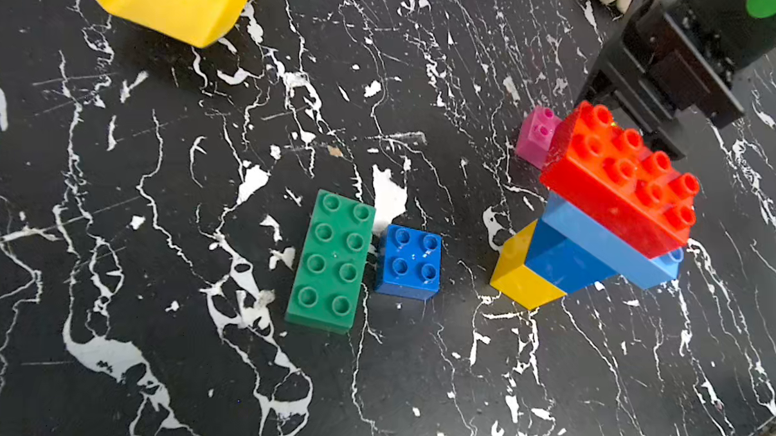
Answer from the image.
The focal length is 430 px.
Operator: If a vertical line swept across the image from right to left, which would it hit last: the pink brick at pixel 541,121 or the green brick at pixel 323,305?
Robot: The green brick
Operator: Which would a vertical shutter slit moving right-to-left across the frame expose last, the pink brick at pixel 541,121 or the blue brick at pixel 409,257?
Robot: The blue brick
Operator: Pulling a string tight with the green brick at pixel 323,305 as the anchor and the yellow brick at pixel 515,279 as the far end, which way does it stretch in the image, left or right?
Robot: Right
